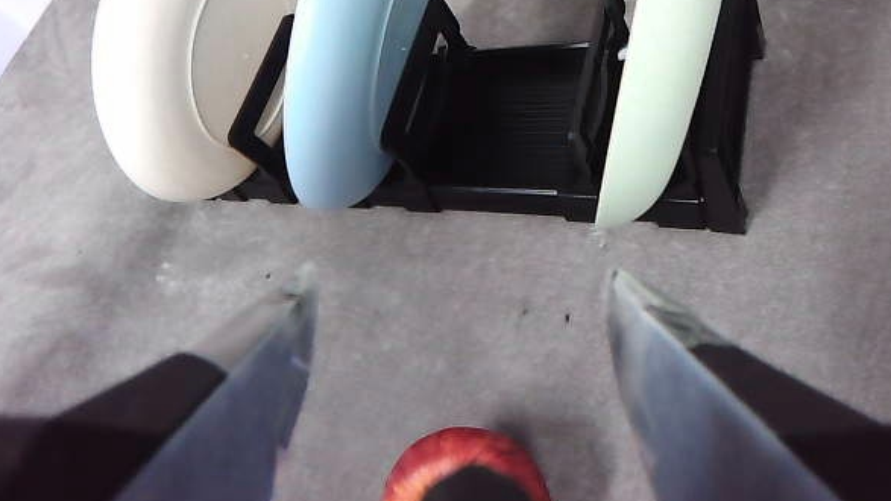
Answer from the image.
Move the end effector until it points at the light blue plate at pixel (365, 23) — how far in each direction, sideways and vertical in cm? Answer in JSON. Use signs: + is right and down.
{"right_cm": -4.4, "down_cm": -1.8}
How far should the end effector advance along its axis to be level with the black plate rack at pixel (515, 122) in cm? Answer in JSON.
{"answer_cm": 29.5}
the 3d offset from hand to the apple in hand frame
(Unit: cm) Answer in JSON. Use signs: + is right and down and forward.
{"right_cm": 0.1, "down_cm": 14.7, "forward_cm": 9.5}
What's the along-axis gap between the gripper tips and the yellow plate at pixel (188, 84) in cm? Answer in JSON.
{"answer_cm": 28.0}
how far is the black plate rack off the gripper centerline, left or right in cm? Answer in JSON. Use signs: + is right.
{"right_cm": 3.3}
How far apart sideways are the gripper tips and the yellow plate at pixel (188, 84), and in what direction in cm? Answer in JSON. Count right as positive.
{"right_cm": -16.2}
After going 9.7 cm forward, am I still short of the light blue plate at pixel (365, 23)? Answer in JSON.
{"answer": true}
